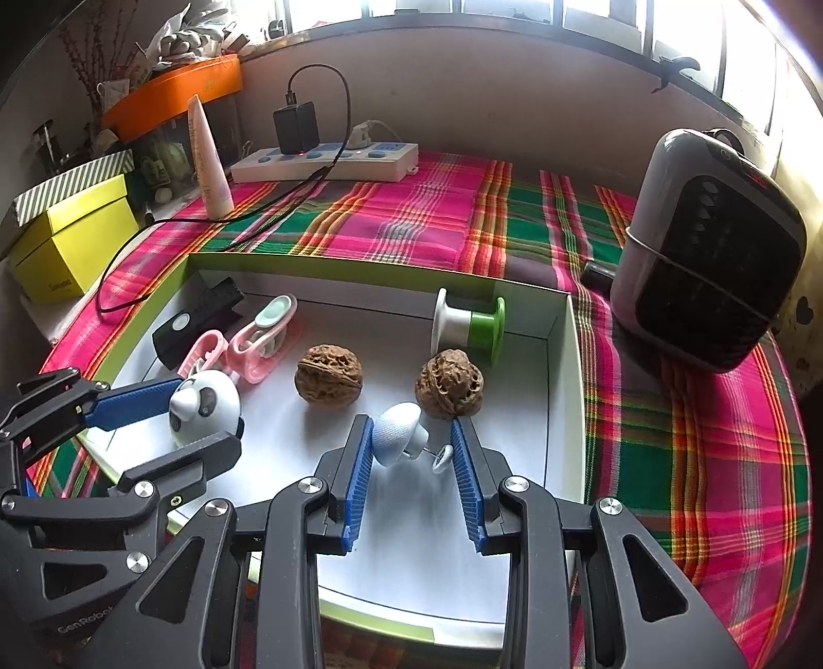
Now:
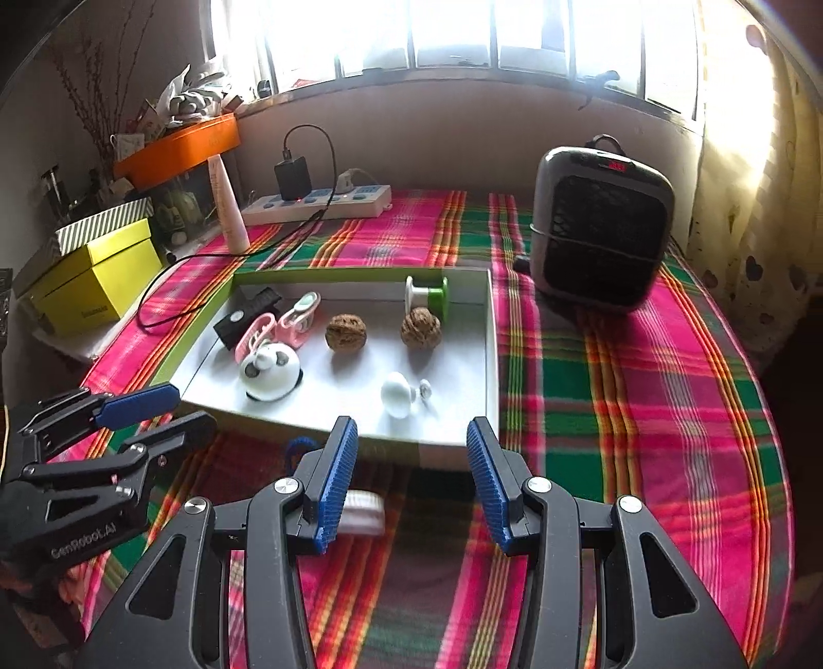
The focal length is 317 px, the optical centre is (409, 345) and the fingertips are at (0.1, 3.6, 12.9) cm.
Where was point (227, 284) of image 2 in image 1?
[180, 270]
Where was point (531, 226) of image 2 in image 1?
[628, 231]
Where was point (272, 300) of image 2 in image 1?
[231, 300]
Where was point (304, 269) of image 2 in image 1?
[283, 255]
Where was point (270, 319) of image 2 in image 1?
[217, 340]
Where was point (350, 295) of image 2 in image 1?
[347, 300]
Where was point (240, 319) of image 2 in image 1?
[185, 327]
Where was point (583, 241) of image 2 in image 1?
[699, 273]
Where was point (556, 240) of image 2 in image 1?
[667, 263]
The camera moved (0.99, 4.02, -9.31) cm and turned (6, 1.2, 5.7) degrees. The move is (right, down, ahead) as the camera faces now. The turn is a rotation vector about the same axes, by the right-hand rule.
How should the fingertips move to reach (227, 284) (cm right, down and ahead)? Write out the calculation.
Match in image 1: (180, 270)
Lens distortion: too large to triangulate
Estimated depth ≈ 26.3 cm
Right of the camera ≈ -17.3 cm
Down from the camera ≈ -5.8 cm
Offset = (right, down, depth) − fingertips = (-17.3, -5.8, 26.3) − (0.1, 3.6, 12.9) = (-17.4, -9.4, 13.4) cm
Is that point where the fingertips would close? no
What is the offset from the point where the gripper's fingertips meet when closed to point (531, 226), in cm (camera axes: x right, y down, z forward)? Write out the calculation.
Match in image 1: (628, 231)
Lens distortion: too large to triangulate
Estimated depth ≈ 23.8 cm
Right of the camera ≈ 10.2 cm
Down from the camera ≈ -10.0 cm
Offset = (right, down, depth) − fingertips = (10.2, -10.0, 23.8) − (0.1, 3.6, 12.9) = (10.1, -13.6, 10.9) cm
Is that point where the fingertips would close? no
